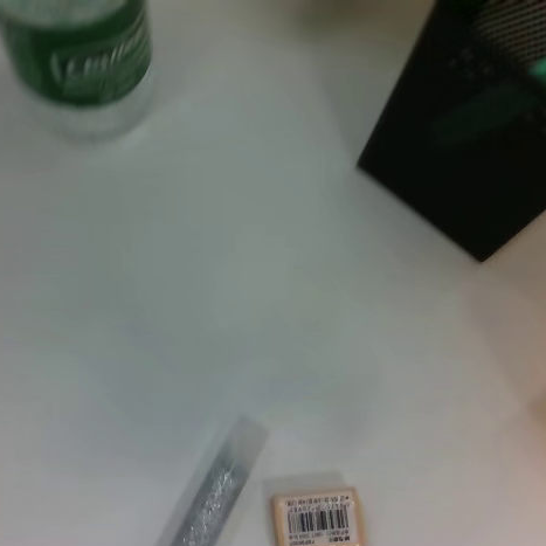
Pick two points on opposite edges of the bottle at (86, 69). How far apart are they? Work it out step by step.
Physical size ≈ 5.4 cm
Opposite edges: (14, 69), (151, 69)
Apparent size = 151 - 14 = 137 px
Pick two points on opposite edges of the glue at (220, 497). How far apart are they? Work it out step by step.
Physical size ≈ 1.5 cm
Opposite edges: (199, 486), (234, 505)
Apparent size = √((234 - 199)² + (505 - 486)²) = 40 px
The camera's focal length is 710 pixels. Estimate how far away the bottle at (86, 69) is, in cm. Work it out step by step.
Depth = focal length × physical size / apparent size = 710 × 5.4 / 137 = 28.0 cm
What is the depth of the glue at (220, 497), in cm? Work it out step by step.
Depth = focal length × physical size / apparent size = 710 × 1.5 / 40 = 26.6 cm
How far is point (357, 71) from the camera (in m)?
0.338
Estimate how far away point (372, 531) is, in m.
0.271
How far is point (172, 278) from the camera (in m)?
0.296
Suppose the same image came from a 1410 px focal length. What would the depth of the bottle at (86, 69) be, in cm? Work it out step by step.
Depth = focal length × physical size / apparent size = 1410 × 5.4 / 137 = 55.6 cm
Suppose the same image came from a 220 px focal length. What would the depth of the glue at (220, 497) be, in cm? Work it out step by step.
Depth = focal length × physical size / apparent size = 220 × 1.5 / 40 = 8.2 cm
